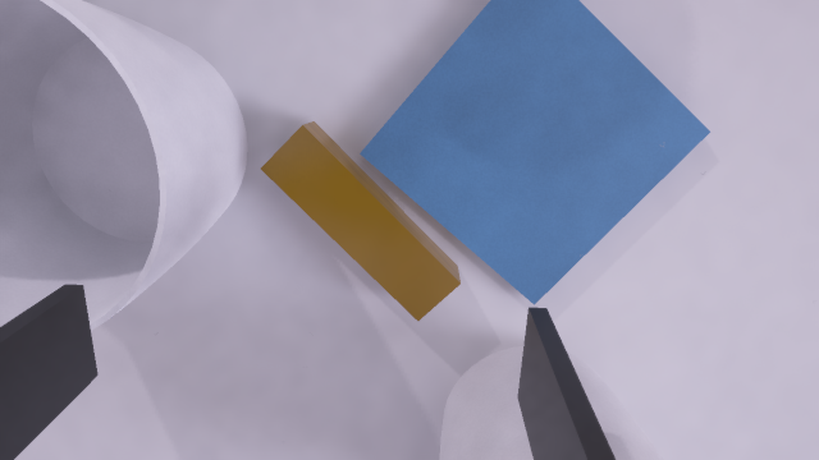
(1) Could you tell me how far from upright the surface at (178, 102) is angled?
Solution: 3°
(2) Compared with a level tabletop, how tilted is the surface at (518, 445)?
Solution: 89°
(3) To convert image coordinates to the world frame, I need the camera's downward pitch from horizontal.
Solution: 75°
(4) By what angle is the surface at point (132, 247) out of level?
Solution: 82°
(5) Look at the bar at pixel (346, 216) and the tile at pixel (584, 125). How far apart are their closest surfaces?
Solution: 5 mm
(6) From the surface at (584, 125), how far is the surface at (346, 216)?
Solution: 87 mm
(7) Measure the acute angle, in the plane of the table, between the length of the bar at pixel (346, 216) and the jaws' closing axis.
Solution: 43°
